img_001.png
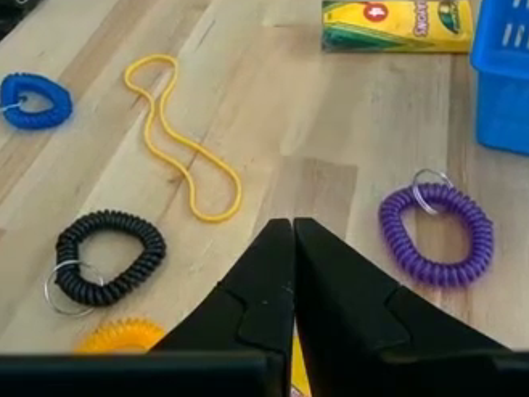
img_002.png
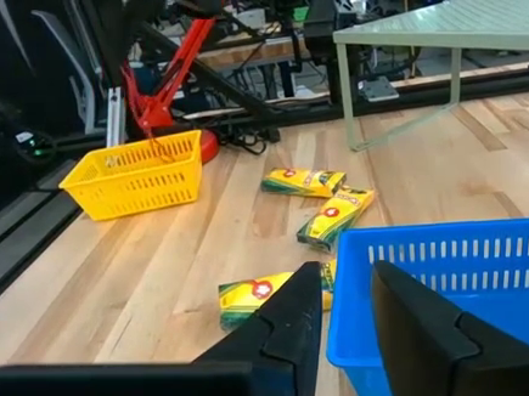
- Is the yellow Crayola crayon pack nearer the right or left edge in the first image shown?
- Right
